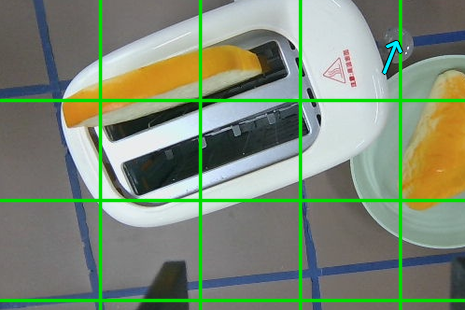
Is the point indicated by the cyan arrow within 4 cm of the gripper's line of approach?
No
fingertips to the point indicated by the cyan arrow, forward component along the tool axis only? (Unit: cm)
15.2 cm
